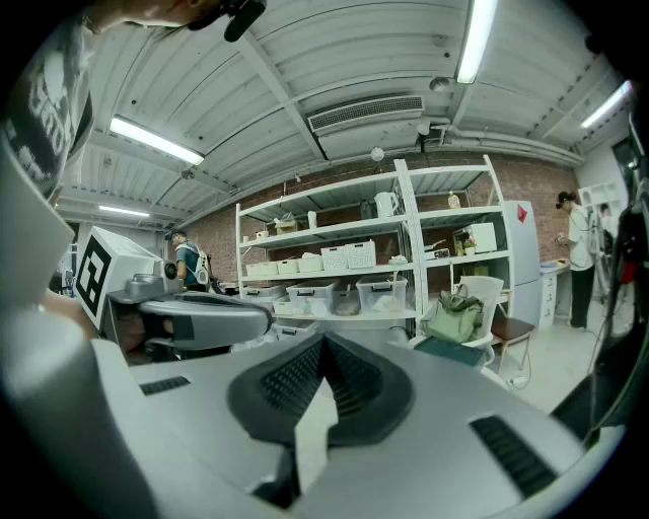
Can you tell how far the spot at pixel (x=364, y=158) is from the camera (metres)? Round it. 1.86
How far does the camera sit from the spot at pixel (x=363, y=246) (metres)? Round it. 1.26
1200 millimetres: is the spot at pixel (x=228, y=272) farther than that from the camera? Yes.
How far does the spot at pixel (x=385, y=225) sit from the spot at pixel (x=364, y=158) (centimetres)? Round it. 116
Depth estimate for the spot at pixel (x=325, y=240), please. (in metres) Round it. 2.05
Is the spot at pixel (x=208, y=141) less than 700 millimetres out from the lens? No.
